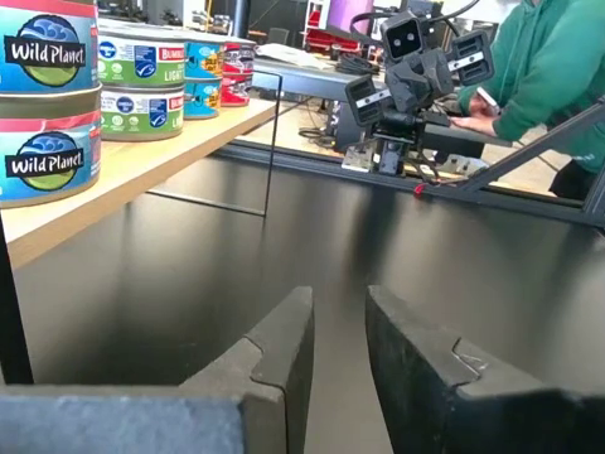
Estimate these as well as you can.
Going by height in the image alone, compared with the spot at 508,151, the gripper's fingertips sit lower.
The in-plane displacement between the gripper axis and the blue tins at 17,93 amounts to 11.7 cm left and 5.2 cm up.
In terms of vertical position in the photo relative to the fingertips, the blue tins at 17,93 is further up.
